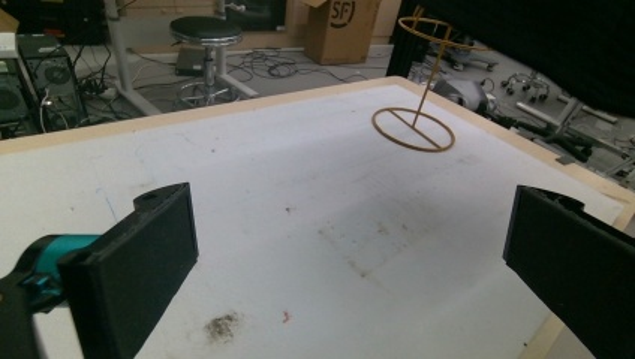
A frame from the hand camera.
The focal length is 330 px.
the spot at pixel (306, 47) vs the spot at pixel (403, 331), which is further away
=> The spot at pixel (306, 47).
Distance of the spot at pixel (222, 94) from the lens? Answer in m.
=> 1.891 m.
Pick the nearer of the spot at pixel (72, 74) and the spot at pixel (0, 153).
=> The spot at pixel (0, 153).
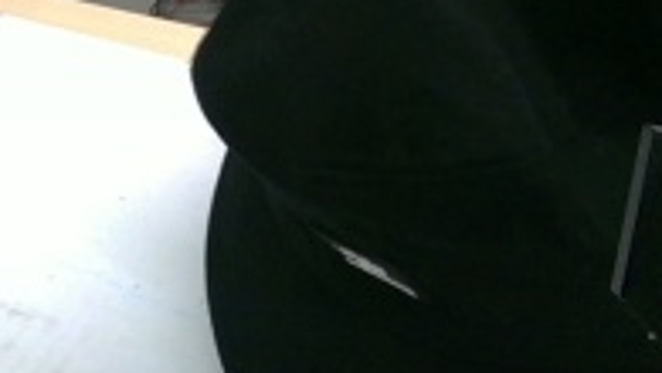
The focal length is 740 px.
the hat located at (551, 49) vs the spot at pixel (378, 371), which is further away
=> The spot at pixel (378, 371).
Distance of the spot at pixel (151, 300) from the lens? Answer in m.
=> 0.381 m.
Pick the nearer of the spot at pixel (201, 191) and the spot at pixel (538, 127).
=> The spot at pixel (538, 127).
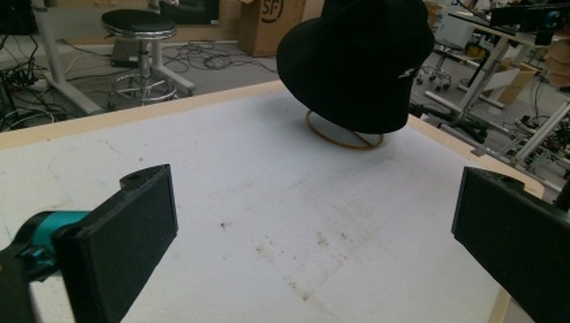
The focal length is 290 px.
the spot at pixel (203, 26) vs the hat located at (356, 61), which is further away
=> The spot at pixel (203, 26).
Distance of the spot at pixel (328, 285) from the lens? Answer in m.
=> 0.300 m.
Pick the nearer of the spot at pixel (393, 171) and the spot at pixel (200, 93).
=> The spot at pixel (393, 171).
